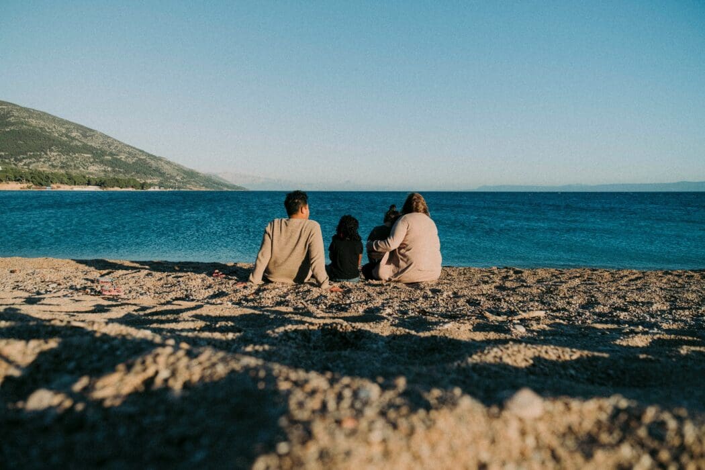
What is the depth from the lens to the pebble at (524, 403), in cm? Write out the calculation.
Opposite edges: (504, 404), (544, 404)
True span across the line of sight ≈ 17.3 cm
Apparent span = 544 − 504 = 40 px
Focal length ≈ 380 px
Depth = focal length × true span ÷ apparent span = 380 × 17.3 ÷ 40 = 164.3 cm
